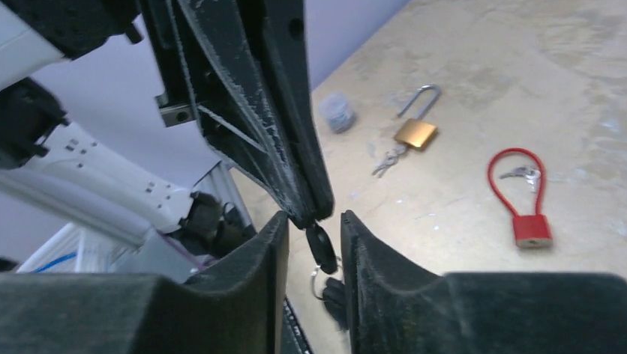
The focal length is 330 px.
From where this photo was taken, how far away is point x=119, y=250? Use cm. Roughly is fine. about 86 cm
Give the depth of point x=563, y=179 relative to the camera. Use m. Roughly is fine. about 0.37 m
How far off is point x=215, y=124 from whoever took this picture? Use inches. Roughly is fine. about 7 in
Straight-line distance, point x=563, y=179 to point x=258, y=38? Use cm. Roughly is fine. about 40 cm
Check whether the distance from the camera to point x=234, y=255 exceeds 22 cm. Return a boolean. false
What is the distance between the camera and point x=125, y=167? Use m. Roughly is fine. about 0.45 m
